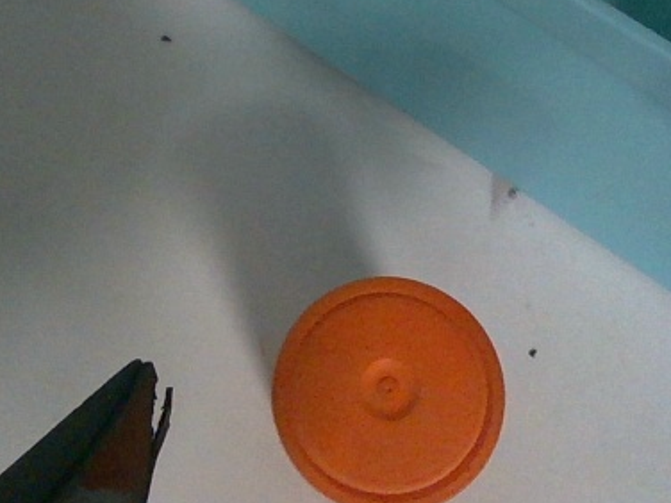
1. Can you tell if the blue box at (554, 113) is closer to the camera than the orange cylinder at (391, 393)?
No.
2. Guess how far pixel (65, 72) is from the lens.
24.9 centimeters.
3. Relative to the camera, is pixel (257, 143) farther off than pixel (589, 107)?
Yes.
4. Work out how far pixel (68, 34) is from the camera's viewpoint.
25.4 centimeters.
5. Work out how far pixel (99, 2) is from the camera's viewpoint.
25.9 centimeters.
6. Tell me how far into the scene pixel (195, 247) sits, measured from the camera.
23.1 centimeters.
